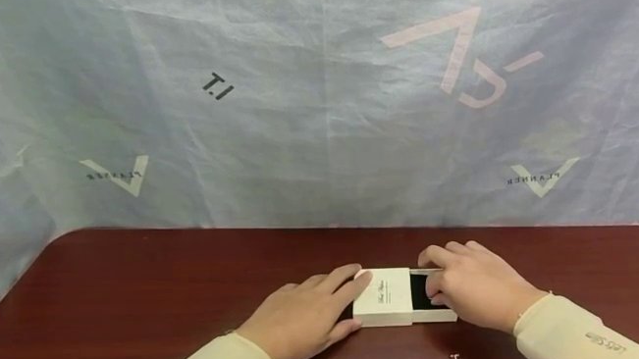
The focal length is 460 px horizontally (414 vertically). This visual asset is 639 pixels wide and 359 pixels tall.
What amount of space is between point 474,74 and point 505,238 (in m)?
0.373

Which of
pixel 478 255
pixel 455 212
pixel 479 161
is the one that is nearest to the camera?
pixel 478 255

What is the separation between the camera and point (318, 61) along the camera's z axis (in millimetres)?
524

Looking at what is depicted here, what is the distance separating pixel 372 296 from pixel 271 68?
0.353 meters

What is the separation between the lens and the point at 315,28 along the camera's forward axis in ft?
1.617

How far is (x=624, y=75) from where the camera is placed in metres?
0.537

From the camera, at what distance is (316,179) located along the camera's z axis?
2.226ft

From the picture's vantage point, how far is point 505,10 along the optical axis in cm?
45.2

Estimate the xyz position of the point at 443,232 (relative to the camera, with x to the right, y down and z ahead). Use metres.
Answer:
(0.212, 0.104, 0.788)

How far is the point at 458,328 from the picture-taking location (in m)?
0.610

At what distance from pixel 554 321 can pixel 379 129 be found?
12.34 inches

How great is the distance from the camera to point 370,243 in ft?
2.545

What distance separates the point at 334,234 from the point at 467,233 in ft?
0.745

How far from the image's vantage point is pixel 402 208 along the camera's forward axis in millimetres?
743

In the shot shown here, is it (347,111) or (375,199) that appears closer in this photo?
(347,111)

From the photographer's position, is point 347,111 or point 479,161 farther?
point 479,161

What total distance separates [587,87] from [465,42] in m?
0.212

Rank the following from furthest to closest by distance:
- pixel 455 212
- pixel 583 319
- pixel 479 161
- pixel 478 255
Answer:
pixel 455 212 > pixel 479 161 > pixel 478 255 > pixel 583 319

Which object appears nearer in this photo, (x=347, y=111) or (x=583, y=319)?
(x=583, y=319)

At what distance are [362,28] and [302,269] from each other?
1.375 ft

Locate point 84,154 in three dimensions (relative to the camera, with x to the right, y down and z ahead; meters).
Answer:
(-0.328, -0.043, 0.754)

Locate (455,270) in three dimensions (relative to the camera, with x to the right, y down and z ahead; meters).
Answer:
(0.158, 0.120, 0.539)

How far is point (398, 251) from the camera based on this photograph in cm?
75.2
